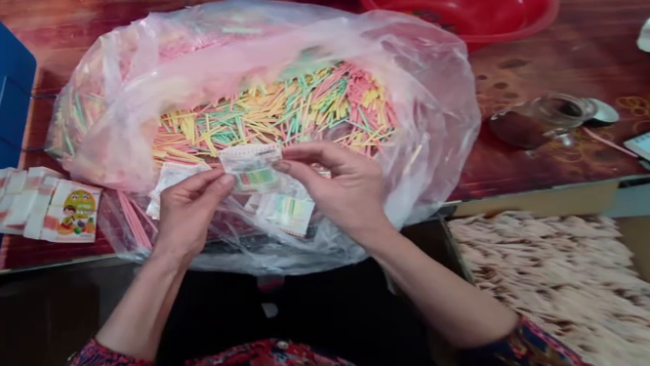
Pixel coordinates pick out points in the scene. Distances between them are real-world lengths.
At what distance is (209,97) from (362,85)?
252 millimetres

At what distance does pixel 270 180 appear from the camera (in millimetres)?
336

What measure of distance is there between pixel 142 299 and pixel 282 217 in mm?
215

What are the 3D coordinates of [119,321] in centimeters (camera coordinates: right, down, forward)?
(-18.3, 17.3, 25.6)

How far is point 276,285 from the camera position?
587 mm

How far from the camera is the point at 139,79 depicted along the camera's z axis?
12.24 inches

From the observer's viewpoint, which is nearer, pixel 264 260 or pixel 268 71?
pixel 264 260

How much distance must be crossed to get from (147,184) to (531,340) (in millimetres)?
414

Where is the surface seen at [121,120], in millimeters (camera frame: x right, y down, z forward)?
(-239, -98, 309)

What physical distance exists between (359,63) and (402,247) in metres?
0.373

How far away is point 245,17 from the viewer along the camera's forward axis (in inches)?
17.99

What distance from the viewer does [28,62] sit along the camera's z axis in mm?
384

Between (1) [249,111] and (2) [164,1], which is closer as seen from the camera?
(1) [249,111]

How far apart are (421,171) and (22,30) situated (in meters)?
0.846

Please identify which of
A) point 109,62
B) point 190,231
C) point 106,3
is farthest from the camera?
point 106,3

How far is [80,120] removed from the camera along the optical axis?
1.081 ft

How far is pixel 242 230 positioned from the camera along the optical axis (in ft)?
1.309

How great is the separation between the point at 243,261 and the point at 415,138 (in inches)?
13.56

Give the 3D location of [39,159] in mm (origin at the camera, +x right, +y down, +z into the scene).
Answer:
(-442, -42, 368)

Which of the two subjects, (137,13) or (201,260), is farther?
(137,13)

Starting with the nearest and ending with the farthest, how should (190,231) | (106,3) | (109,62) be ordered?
(190,231)
(109,62)
(106,3)

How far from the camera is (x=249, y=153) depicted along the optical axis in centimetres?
28.6

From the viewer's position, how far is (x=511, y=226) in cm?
70.5
